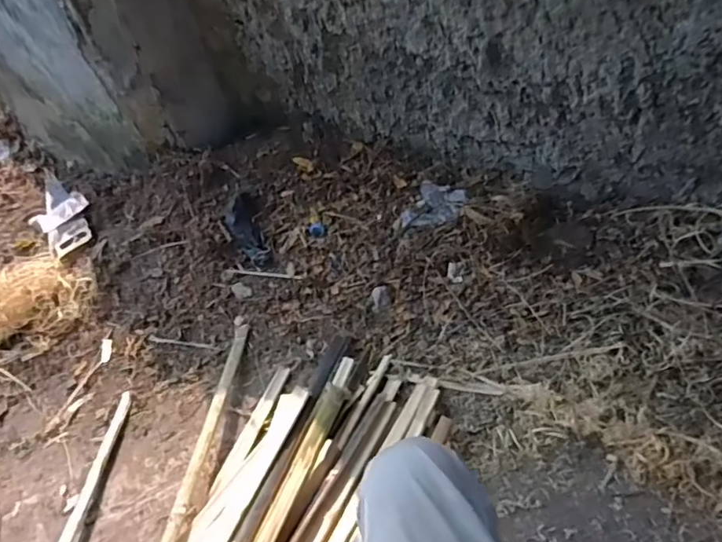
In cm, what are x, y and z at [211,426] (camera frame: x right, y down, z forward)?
(-27.1, 28.4, 101.7)

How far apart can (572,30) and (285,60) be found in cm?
69.1

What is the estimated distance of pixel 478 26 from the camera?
3.531ft

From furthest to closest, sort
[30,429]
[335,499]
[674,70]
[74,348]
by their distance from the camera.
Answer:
[74,348] → [30,429] → [674,70] → [335,499]

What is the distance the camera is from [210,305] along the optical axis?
1225mm

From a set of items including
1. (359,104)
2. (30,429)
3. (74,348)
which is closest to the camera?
(30,429)

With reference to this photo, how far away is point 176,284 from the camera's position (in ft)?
4.18

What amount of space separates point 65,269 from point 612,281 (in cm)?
123.1

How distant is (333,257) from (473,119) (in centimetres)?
44.1

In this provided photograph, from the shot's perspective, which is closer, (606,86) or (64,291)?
(606,86)

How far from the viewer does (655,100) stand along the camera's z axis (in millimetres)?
998

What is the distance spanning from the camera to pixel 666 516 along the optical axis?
80.7 cm

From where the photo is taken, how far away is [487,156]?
4.192 feet

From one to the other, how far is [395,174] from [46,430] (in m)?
0.92

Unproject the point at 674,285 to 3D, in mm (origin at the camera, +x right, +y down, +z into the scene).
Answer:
(584, 27, 1002)

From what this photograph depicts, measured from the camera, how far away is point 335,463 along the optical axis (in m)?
0.90

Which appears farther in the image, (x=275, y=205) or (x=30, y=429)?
(x=275, y=205)

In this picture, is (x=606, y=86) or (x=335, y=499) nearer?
(x=335, y=499)

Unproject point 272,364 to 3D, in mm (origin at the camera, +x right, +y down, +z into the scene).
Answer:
(-178, 190, 1125)

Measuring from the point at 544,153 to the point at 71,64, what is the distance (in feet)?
3.78

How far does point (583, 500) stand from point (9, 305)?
4.078 ft

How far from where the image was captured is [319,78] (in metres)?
1.37

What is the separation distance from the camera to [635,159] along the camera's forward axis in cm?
108.9
